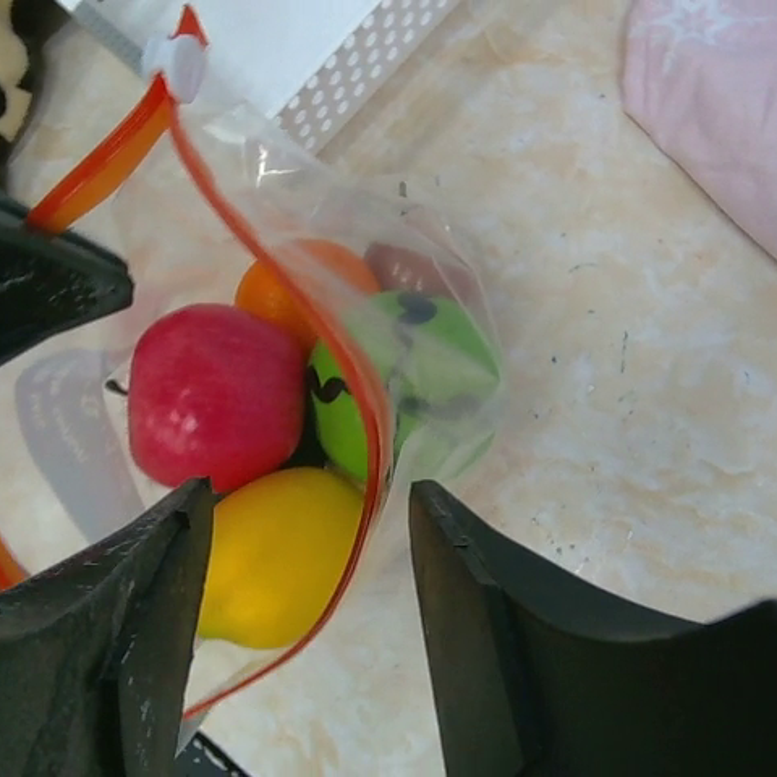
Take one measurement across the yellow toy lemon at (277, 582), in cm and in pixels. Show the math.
True size ≈ 6.7 cm
Edges: (268, 649), (294, 469)
Apparent size = sqrt((294 - 268)^2 + (649 - 469)^2) = 182 px
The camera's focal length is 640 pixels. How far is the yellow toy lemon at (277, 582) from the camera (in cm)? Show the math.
Distance from the camera = focal length * true size / apparent size = 640 * 6.7 / 182 = 23.6 cm
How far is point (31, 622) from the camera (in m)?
0.065
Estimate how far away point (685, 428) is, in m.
0.352
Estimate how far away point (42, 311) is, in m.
0.181
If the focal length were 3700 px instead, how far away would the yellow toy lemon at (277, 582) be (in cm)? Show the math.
Distance from the camera = focal length * true size / apparent size = 3700 * 6.7 / 182 = 136.2 cm
